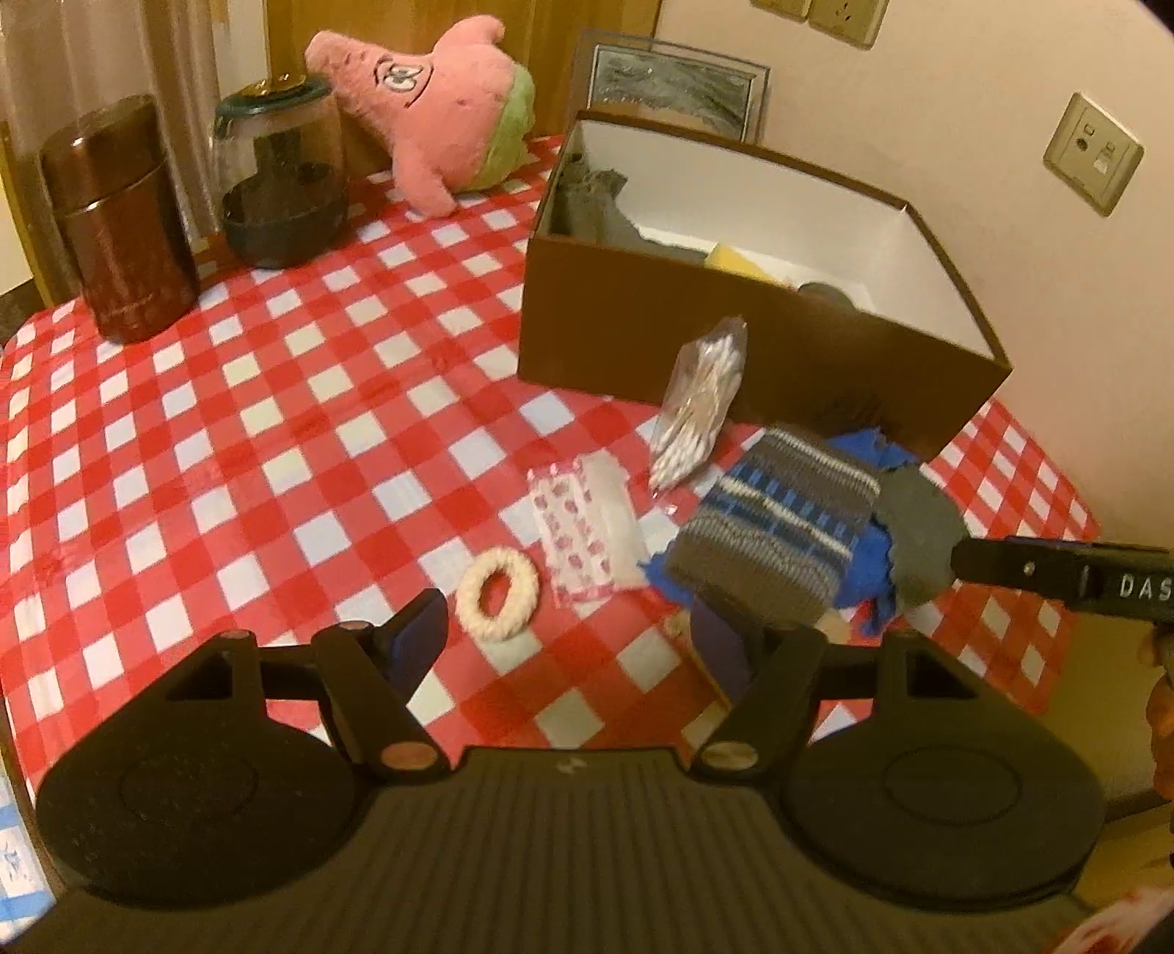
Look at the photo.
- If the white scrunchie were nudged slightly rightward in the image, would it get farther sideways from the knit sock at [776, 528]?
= no
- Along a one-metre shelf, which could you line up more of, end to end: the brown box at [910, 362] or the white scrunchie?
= the white scrunchie
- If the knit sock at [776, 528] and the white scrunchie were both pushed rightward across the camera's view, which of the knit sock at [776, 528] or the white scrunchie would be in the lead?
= the knit sock
